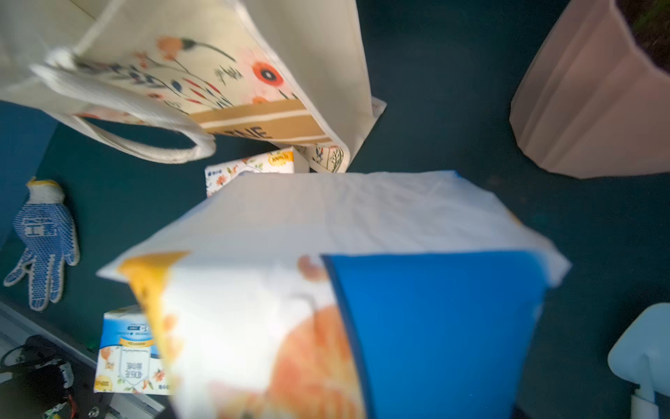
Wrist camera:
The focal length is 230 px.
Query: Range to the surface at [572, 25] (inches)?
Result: 7.9 in.
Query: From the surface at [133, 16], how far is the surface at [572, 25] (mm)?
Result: 327 mm.
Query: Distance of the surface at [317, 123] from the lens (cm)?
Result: 25.3 cm.
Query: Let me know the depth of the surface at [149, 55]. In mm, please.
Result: 154 mm.
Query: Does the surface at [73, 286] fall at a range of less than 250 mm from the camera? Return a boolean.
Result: False
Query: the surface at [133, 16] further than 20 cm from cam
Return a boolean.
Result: False
